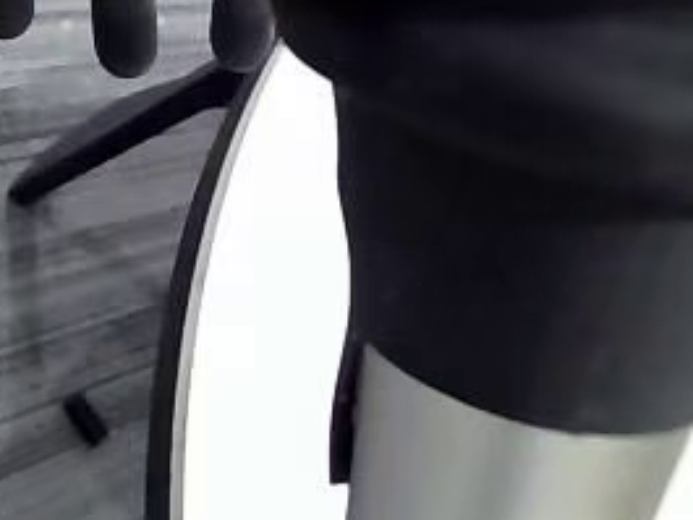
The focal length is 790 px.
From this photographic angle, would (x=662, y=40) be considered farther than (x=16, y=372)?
No

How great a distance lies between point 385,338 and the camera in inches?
3.13

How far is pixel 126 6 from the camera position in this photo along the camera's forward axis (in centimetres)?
18.4

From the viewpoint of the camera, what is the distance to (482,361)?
2.87 inches

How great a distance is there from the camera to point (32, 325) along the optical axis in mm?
684

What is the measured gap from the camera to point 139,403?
2.440ft

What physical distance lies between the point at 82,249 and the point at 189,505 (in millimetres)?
486

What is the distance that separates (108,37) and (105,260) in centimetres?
57.4

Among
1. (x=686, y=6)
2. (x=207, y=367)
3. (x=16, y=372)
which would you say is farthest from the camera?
(x=16, y=372)

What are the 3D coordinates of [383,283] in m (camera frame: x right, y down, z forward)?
(0.003, 0.002, 0.077)

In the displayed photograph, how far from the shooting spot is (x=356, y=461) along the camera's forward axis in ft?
0.30

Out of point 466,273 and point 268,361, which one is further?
point 268,361

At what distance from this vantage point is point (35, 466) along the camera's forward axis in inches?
26.58

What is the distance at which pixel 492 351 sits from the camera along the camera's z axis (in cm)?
7.2

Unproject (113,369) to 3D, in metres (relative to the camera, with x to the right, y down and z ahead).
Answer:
(-0.215, 0.100, 0.729)

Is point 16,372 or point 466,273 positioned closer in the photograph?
point 466,273

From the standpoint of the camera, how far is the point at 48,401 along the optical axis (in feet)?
2.25

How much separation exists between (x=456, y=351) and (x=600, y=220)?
0.057ft

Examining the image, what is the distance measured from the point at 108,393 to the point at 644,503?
69.6 centimetres

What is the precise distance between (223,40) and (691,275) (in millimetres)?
129

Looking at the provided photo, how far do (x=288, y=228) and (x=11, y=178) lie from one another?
0.45 m

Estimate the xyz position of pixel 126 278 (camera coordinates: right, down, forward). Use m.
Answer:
(-0.210, 0.017, 0.748)

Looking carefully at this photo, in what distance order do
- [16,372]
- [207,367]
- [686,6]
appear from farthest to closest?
[16,372]
[207,367]
[686,6]
